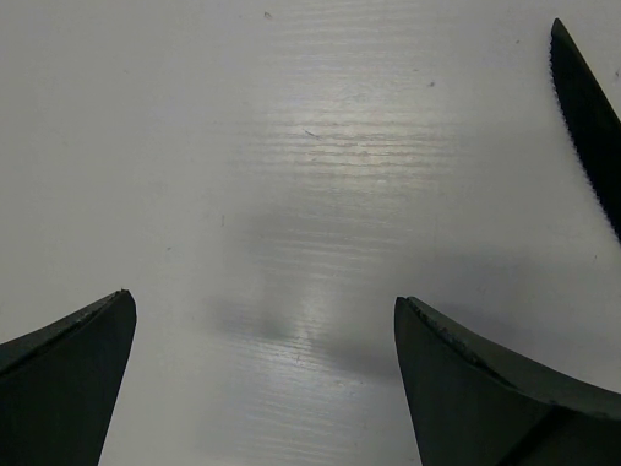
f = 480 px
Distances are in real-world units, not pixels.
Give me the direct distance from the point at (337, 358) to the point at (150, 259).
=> about 3.9 inches
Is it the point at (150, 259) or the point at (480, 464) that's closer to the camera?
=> the point at (480, 464)
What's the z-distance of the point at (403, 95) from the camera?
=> about 7.9 inches
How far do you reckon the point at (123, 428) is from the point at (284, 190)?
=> about 5.7 inches
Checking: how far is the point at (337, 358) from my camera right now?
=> about 8.3 inches
